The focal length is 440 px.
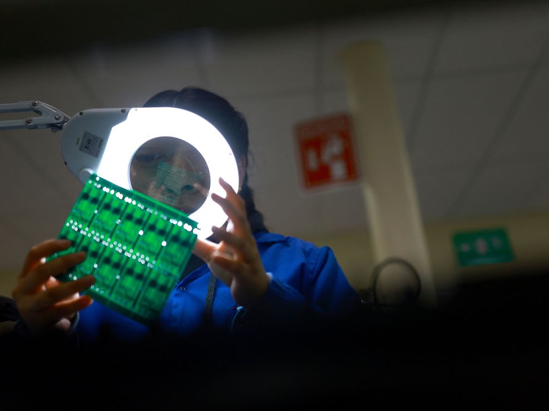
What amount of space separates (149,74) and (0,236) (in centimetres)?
200

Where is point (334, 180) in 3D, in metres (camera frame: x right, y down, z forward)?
(0.27, -0.11, 2.05)

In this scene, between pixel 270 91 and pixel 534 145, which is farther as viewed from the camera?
pixel 534 145

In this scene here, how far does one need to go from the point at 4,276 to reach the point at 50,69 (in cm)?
271

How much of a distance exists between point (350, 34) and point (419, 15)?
31 centimetres

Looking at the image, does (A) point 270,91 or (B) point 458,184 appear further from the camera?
(B) point 458,184

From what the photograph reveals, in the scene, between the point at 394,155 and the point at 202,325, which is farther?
the point at 394,155

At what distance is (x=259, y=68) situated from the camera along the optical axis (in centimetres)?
214

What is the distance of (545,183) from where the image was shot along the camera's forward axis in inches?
141

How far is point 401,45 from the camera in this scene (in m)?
2.10

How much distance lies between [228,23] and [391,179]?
94 cm

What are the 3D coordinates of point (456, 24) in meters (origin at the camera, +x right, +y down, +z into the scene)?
(0.82, -0.82, 2.00)

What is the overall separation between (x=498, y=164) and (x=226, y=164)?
3.09 metres

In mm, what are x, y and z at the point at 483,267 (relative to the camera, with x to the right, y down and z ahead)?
(121, 36, 257)

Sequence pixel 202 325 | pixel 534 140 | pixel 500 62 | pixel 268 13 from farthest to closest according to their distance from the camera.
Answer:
pixel 534 140 → pixel 500 62 → pixel 268 13 → pixel 202 325

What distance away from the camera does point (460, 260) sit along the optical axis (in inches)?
97.5

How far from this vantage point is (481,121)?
266 centimetres

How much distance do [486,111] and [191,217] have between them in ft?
8.17

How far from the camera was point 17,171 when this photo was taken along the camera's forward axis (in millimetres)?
2379

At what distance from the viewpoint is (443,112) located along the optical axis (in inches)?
101

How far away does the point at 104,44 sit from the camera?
72.7 inches

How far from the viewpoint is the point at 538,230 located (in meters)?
4.07

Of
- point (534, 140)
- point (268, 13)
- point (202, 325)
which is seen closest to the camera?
point (202, 325)
